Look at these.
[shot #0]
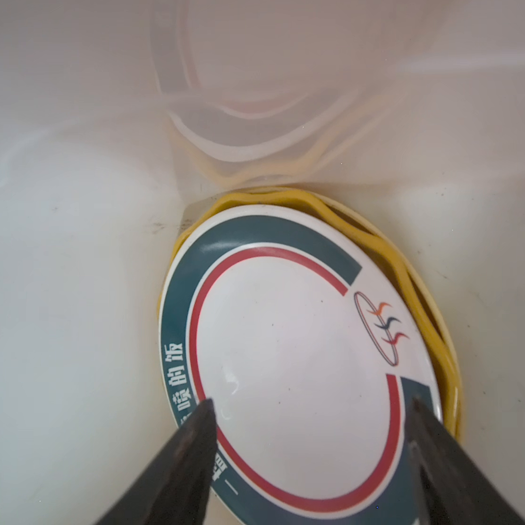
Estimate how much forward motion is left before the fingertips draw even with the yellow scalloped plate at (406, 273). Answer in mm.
58

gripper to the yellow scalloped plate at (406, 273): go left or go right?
right

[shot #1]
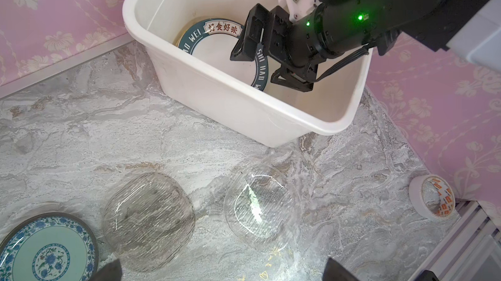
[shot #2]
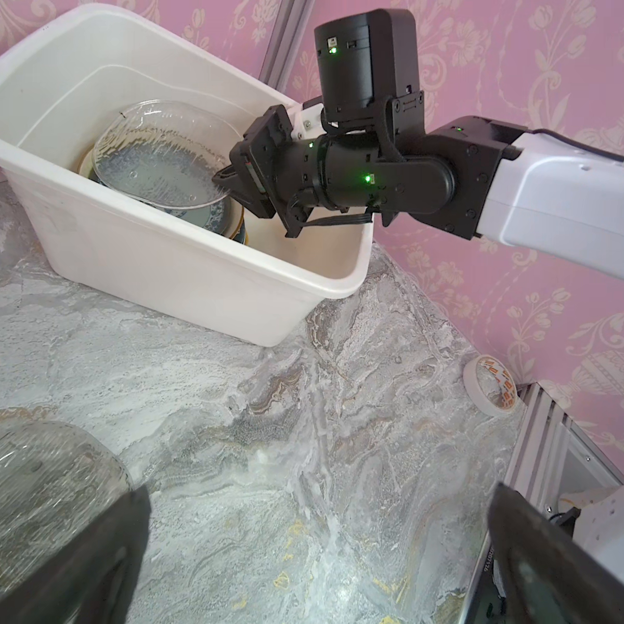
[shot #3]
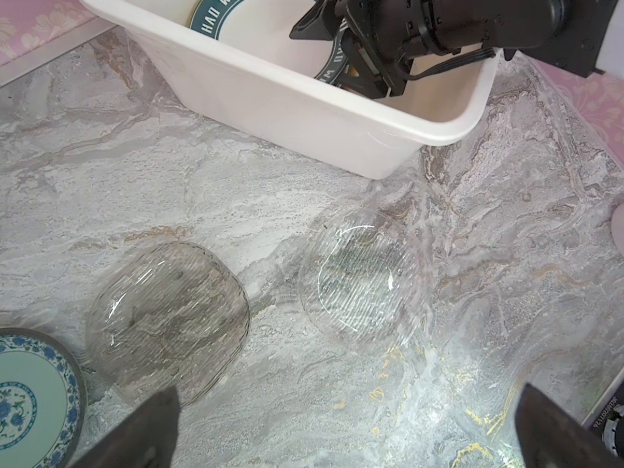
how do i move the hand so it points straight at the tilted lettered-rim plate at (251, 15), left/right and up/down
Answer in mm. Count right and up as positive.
[-107, 92]

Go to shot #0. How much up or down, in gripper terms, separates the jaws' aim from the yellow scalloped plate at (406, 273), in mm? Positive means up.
9

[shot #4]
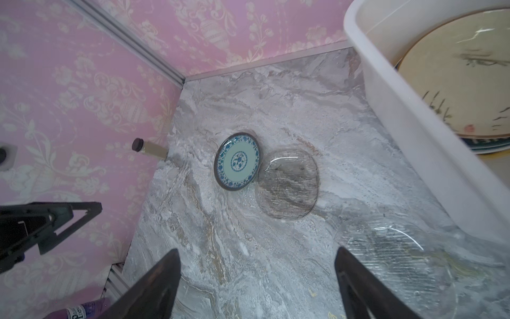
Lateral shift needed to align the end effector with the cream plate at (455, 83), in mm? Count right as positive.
299

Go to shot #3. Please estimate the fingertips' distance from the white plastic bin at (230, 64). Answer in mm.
230

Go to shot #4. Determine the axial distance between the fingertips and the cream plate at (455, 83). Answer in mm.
218

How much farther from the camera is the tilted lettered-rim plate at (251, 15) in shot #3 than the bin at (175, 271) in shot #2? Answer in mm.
86

